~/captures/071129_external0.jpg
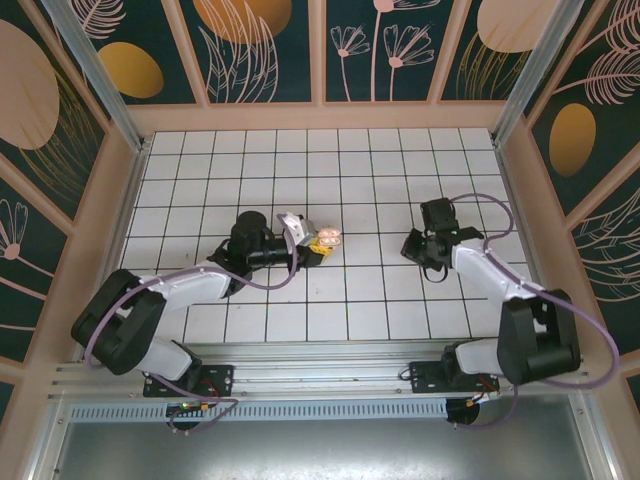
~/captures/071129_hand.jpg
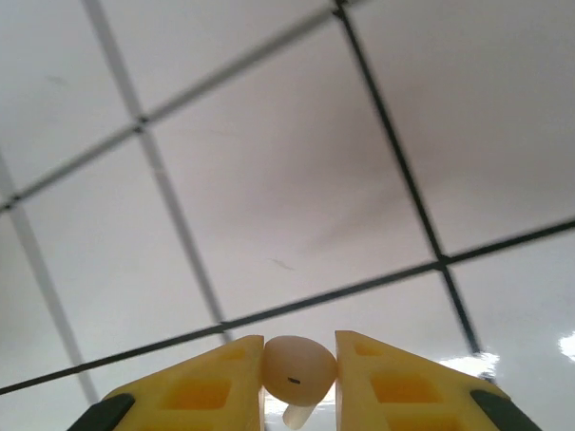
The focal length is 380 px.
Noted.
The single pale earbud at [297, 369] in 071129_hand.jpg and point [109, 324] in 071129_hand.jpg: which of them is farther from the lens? point [109, 324] in 071129_hand.jpg
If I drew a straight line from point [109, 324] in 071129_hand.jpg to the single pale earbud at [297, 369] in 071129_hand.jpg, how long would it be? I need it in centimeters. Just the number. 14.7
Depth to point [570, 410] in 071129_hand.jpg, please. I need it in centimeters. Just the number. 12.7
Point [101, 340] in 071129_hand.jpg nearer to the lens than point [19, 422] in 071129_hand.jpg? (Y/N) Y.
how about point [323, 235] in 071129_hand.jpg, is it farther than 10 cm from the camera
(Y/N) Y.
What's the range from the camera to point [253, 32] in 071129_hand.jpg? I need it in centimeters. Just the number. 14.8
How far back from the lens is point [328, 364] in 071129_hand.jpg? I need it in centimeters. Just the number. 9.0
